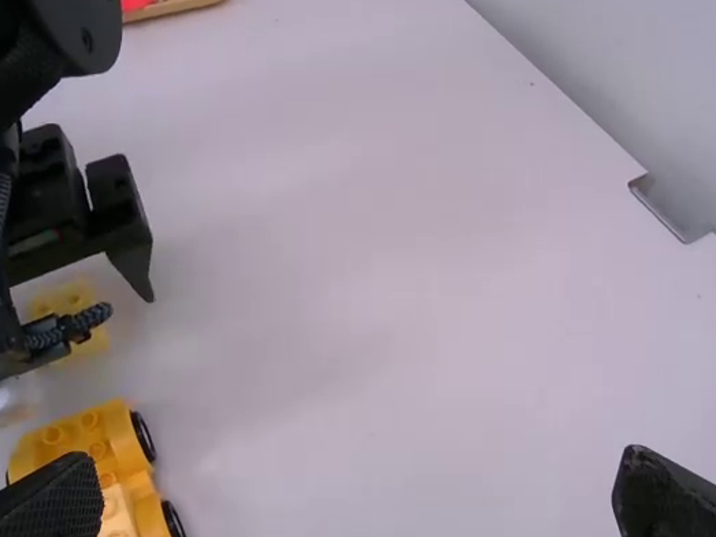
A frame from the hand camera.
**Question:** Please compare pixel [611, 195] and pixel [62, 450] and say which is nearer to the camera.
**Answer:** Of pixel [62, 450] and pixel [611, 195], the one nearer the lens is pixel [62, 450].

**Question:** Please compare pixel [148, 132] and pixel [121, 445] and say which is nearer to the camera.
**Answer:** Of pixel [121, 445] and pixel [148, 132], the one nearer the lens is pixel [121, 445].

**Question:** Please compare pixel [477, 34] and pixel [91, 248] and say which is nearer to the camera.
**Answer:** Of pixel [91, 248] and pixel [477, 34], the one nearer the lens is pixel [91, 248].

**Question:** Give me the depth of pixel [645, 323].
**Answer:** The camera sees pixel [645, 323] at a depth of 0.355 m.

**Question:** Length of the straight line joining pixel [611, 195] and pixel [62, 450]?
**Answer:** The segment joining pixel [611, 195] and pixel [62, 450] has a length of 0.402 m.

